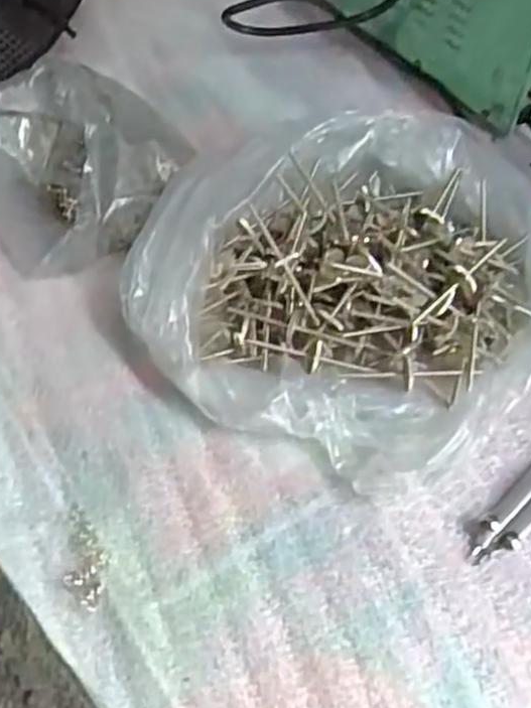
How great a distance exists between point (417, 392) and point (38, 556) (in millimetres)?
166

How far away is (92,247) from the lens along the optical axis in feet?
1.229

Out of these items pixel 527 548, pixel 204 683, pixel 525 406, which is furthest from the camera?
pixel 525 406

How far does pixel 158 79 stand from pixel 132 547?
28.1 centimetres

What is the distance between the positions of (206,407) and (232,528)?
5.2cm

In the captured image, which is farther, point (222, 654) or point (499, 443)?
point (499, 443)

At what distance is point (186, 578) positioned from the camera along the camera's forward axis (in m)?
0.298

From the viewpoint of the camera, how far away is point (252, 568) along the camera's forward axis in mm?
299

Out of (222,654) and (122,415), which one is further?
(122,415)

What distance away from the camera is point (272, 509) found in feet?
1.026

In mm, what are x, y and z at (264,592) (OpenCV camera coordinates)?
(0, 90, 294)

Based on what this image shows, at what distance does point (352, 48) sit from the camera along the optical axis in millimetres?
471

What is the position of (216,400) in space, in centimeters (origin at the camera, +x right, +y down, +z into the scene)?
(-2.1, 1.9, 32.7)

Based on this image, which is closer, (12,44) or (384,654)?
(384,654)

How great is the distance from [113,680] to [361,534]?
10.6cm

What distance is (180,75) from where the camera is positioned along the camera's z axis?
46.6 cm

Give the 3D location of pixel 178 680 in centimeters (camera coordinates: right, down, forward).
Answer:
(-3.1, 11.6, 27.7)

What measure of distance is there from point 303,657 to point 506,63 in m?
0.313

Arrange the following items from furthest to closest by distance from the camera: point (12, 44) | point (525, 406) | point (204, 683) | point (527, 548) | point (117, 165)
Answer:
point (12, 44) → point (117, 165) → point (525, 406) → point (527, 548) → point (204, 683)

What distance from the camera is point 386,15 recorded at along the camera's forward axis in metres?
0.456

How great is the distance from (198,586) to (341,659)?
0.059m

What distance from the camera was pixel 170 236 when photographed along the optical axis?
1.180 ft

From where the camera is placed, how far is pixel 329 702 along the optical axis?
0.272 meters
